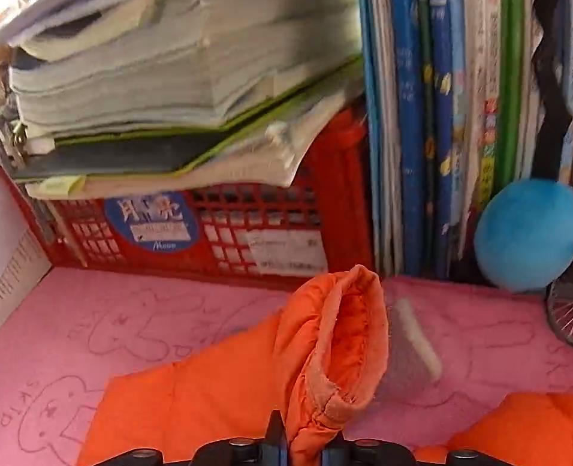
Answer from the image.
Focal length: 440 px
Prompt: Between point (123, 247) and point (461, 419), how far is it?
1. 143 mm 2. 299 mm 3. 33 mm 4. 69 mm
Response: 2.

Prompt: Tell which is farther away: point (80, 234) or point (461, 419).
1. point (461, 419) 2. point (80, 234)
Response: 2.

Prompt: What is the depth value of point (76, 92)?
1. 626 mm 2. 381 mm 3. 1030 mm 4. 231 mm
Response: 4.

